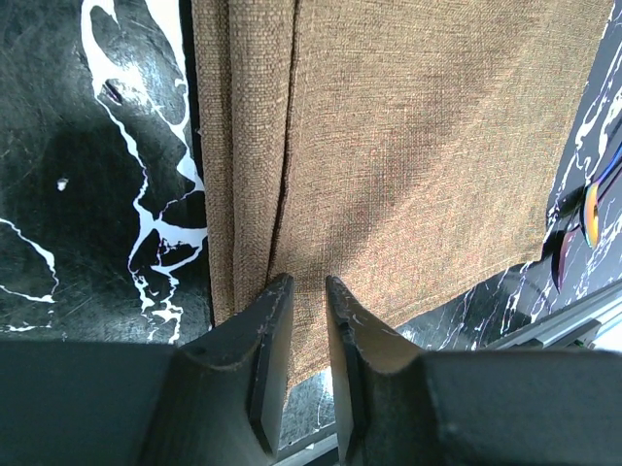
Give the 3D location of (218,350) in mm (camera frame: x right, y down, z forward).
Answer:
(-19, 23, 76)

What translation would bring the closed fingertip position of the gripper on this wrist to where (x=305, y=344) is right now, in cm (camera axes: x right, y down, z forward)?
(-0.1, 3.0, 2.4)

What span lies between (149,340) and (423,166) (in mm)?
128

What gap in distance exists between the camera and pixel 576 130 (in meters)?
0.258

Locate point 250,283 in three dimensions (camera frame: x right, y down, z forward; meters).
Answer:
(-0.022, 0.017, 0.134)

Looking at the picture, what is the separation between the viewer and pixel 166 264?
0.400ft

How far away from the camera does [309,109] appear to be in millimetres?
123

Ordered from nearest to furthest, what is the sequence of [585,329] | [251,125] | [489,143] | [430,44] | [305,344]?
[251,125], [430,44], [305,344], [489,143], [585,329]

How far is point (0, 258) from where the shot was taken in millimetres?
95

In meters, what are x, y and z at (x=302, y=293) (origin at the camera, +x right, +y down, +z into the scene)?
(-0.004, 0.024, 0.158)

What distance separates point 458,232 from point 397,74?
10.3 cm

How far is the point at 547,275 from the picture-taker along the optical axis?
33.8 cm

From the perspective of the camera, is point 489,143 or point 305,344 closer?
point 305,344

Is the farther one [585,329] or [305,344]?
[585,329]

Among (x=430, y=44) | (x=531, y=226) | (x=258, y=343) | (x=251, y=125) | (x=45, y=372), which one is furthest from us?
(x=531, y=226)

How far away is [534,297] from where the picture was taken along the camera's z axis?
34.0cm

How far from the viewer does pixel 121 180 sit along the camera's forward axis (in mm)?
104

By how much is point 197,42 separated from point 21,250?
7.1 cm

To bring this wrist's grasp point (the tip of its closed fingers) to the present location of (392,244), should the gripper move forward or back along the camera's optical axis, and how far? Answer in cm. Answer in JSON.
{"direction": "forward", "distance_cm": 3.1}

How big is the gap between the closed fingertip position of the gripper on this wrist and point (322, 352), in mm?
51

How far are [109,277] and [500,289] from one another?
0.270 meters

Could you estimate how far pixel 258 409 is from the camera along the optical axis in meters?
0.070

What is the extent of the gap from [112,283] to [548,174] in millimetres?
256

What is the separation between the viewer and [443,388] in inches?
1.26

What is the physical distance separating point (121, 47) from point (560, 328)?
0.514 m

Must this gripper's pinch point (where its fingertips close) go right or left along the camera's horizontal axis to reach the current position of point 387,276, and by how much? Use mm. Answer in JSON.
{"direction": "right", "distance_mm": 39}
